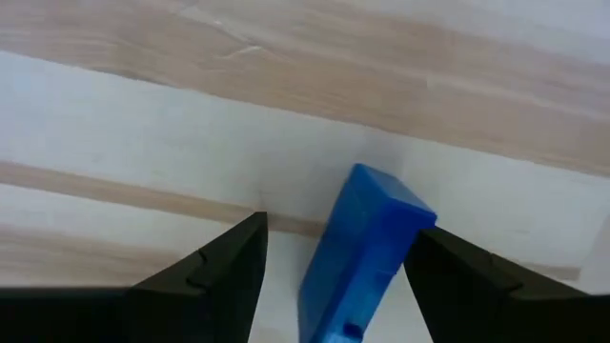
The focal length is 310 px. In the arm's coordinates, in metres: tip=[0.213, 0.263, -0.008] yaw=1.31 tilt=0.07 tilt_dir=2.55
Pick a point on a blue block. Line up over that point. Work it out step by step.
Blue block: at (367, 249)
Going straight down, the gripper lands at: (335, 225)
Gap right in the picture ~ 0.006 m
Gap up in the picture ~ 0.004 m
Picture right, in the arm's axes = (cos(yaw), sin(yaw)) = (cos(1.31), sin(1.31)) = (0.258, 0.966)
Picture up, in the arm's axes = (-sin(yaw), cos(yaw)) = (-0.966, 0.258)
Move = gap right * picture right + gap up * picture up = 0.006 * (0.258, 0.966) + 0.004 * (-0.966, 0.258) = (-0.002, 0.007) m
New position = tip + move = (0.213, 0.263) + (-0.002, 0.007) = (0.211, 0.270) m
Distance to move = sqrt((-0.002)**2 + 0.007**2) = 0.007 m
Already lined up (within 0.02 m)? 0.007 < 0.02, so yes
